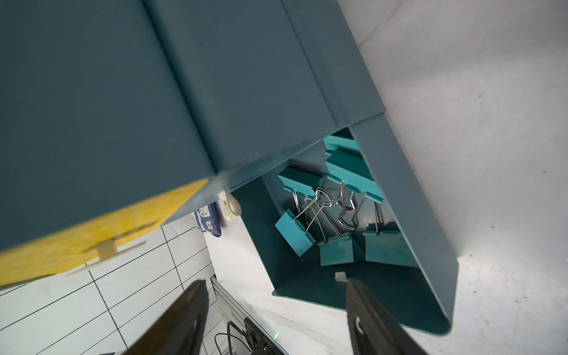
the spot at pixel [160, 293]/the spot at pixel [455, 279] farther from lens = The spot at pixel [160, 293]
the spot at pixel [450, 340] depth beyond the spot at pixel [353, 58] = 0.03 m
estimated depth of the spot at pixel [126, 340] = 0.53 m
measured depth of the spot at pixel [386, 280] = 0.18 m
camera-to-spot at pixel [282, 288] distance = 0.25 m
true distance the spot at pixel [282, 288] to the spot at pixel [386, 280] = 0.12 m
